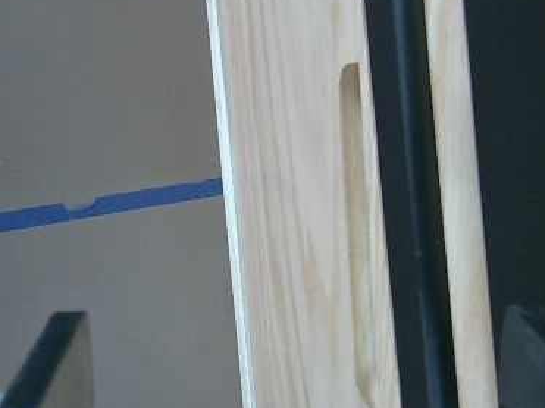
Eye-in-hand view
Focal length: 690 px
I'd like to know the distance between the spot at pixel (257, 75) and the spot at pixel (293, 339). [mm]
~119 millimeters

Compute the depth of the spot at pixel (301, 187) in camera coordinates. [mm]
~278 millimeters

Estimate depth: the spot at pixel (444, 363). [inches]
~5.6 inches

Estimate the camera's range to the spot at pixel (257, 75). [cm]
~30.3 centimeters

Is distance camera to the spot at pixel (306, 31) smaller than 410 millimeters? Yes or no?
yes

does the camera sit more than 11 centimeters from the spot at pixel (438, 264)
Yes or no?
yes

